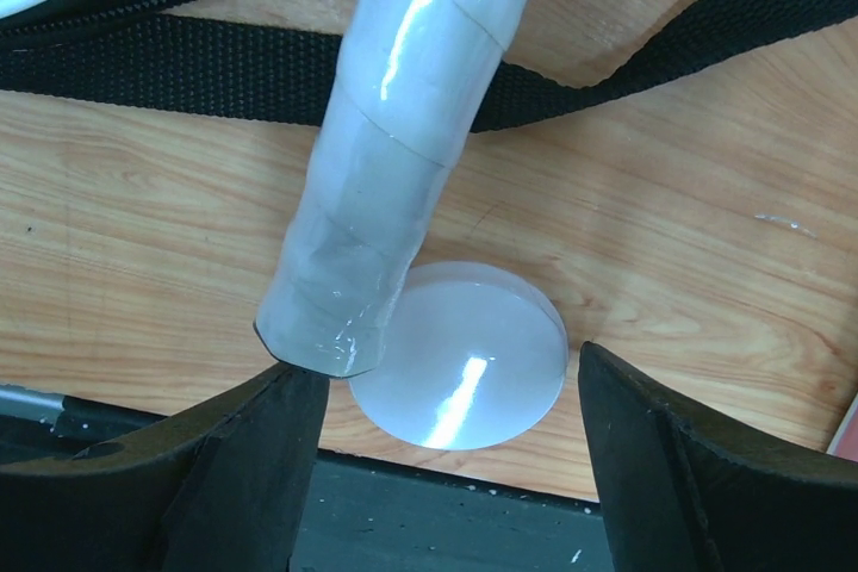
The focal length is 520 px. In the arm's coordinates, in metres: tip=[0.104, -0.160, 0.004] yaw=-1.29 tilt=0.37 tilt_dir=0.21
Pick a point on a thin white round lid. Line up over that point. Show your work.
Thin white round lid: at (460, 390)
Spot straight below the gripper: (452, 351)
Offset right in the picture ≈ 0.002 m
Offset up in the picture ≈ -0.009 m
Picture right, in the arm's axes = (cos(yaw), sin(yaw)) = (cos(-1.29), sin(-1.29)) = (0.277, -0.961)
Picture up, in the arm's axes = (-sin(yaw), cos(yaw)) = (0.961, 0.277)
Move = offset right × picture right + offset up × picture up = 0.002 × (0.277, -0.961) + (-0.009) × (0.961, 0.277) = (-0.008, -0.004) m
Target = tip + move = (0.104, -0.160) + (-0.008, -0.004) = (0.096, -0.164) m
Length of the move = √((-0.008)² + (-0.004)²) = 0.009 m
Lined up before the move (within 0.02 m)? 0.009 < 0.02, so yes
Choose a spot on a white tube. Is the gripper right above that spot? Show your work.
White tube: at (424, 47)
Spot straight below the gripper: (452, 351)
Offset right in the picture ≈ -0.007 m
Offset up in the picture ≈ 0.082 m
Picture right, in the arm's axes = (cos(yaw), sin(yaw)) = (cos(-1.29), sin(-1.29)) = (0.277, -0.961)
Picture up, in the arm's axes = (-sin(yaw), cos(yaw)) = (0.961, 0.277)
Move = offset right × picture right + offset up × picture up = -0.007 × (0.277, -0.961) + 0.082 × (0.961, 0.277) = (0.077, 0.029) m
Target = tip + move = (0.104, -0.160) + (0.077, 0.029) = (0.181, -0.131) m
Length of the move = √(0.077² + 0.029²) = 0.082 m
Lined up (within 0.02 m)? 0.082 ≥ 0.02, so no
